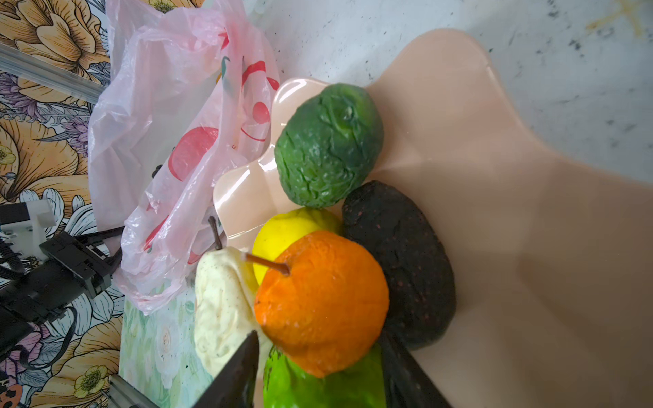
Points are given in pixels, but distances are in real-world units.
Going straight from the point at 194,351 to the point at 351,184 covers 34.8cm.
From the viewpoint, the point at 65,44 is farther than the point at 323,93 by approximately 44.2cm.
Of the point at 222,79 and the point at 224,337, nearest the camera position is the point at 224,337.
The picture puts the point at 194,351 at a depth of 33.0cm.
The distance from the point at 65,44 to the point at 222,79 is 70.9cm.
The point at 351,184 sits 12.0cm from the camera.
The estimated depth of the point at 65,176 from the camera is 60.1cm.
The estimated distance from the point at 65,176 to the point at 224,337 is 78.6cm.
